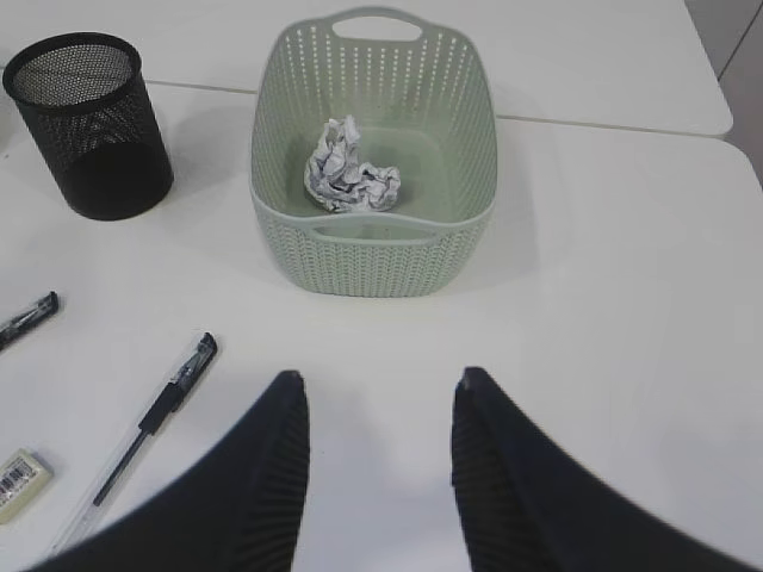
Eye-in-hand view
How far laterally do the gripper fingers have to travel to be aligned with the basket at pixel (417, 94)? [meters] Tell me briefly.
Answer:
Roughly 0.041 m to the right.
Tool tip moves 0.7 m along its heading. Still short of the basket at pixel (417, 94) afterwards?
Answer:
No.
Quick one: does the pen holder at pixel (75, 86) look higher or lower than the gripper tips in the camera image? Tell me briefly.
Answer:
In the camera image, the pen holder at pixel (75, 86) appears higher than the gripper tips.
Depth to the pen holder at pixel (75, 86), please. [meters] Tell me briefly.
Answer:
Maybe 0.426 m.
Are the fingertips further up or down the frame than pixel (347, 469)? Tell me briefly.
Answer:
In the frame, the fingertips appear further up.
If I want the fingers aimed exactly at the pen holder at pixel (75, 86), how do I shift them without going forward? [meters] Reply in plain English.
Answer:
Needs 0.212 m to the left and 0.013 m up to point at the pen holder at pixel (75, 86).
